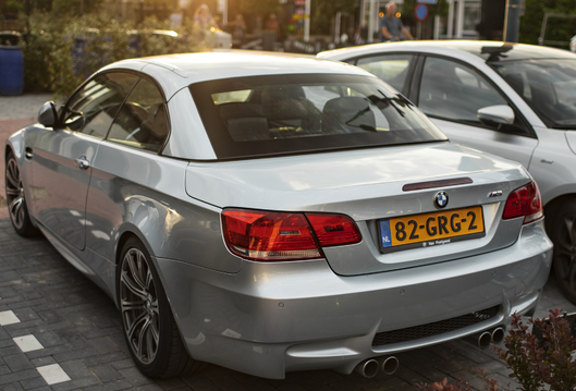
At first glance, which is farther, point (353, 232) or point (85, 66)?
point (85, 66)

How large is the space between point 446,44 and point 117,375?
4.04 meters

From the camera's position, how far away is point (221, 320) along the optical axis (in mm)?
3068

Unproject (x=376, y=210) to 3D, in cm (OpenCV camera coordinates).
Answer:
(37, 6, 299)

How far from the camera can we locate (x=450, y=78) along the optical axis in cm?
590

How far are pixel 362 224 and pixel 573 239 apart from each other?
96.6 inches

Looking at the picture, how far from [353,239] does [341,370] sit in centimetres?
59

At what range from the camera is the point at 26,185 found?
5579mm

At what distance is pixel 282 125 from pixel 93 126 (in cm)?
146

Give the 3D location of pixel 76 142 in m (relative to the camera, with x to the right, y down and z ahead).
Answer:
(-1.34, -0.34, 4.58)

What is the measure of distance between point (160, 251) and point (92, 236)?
1.07 m

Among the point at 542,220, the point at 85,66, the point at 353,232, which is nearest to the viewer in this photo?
the point at 353,232

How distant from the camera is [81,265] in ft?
14.9

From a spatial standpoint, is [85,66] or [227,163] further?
[85,66]

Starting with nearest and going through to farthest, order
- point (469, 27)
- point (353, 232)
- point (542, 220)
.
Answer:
point (353, 232) < point (542, 220) < point (469, 27)

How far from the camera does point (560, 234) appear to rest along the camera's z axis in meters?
4.90

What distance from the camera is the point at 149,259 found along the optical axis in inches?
136

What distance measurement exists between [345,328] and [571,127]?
2987 mm

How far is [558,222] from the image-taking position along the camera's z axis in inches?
193

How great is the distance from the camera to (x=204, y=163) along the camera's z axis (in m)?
3.37

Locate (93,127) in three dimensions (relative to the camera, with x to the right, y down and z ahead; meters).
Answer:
(-1.24, -0.43, 4.56)

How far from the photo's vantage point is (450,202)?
315 cm
